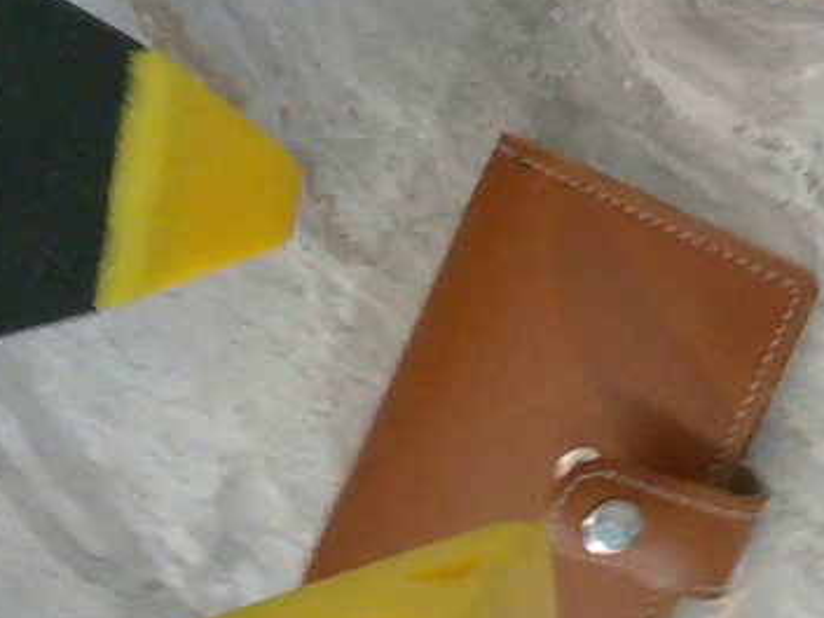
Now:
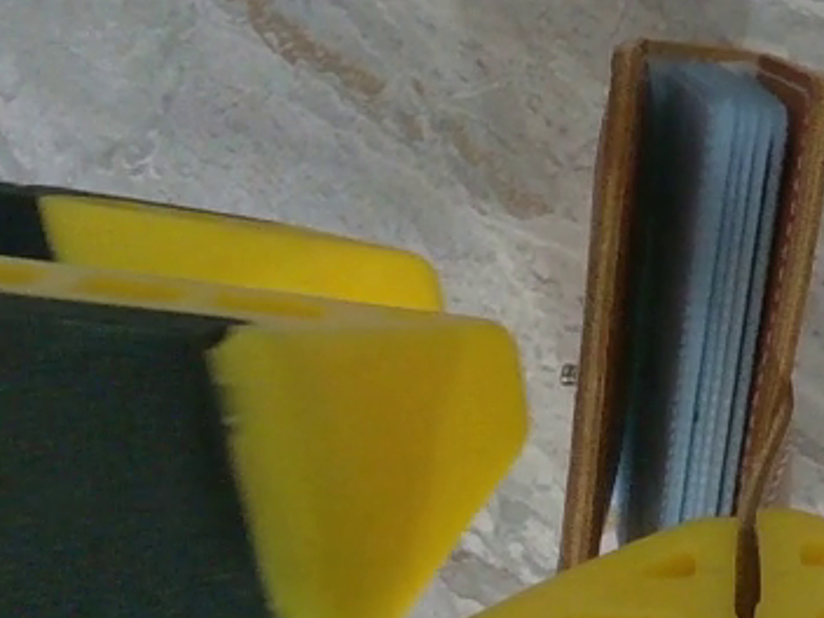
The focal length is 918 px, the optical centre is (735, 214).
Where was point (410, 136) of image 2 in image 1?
hidden
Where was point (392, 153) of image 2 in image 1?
hidden
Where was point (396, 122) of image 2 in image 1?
hidden
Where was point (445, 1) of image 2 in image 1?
[340, 47]
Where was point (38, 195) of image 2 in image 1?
moved
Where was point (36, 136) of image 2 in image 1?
out of view
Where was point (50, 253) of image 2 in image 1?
out of view
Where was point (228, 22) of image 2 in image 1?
out of view
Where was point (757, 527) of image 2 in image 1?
on the gripper
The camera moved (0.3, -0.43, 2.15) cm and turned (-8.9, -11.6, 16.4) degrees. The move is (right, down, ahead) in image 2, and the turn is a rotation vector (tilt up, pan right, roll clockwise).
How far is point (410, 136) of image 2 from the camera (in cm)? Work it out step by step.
In image 1: hidden, so can't triangulate
Depth by eye ~ 21.8 cm
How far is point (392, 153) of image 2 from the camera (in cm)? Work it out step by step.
In image 1: hidden, so can't triangulate
Depth by eye ~ 22.1 cm
